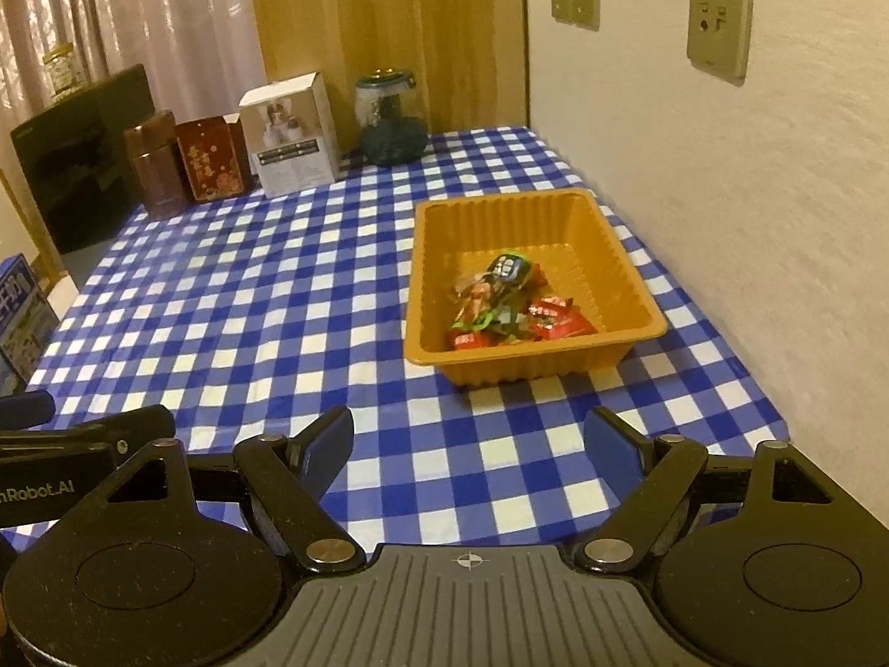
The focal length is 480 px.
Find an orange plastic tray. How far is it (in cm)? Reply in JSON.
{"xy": [559, 229], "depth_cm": 57.8}
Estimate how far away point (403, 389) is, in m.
0.42
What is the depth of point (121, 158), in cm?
83.9
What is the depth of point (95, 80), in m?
1.21
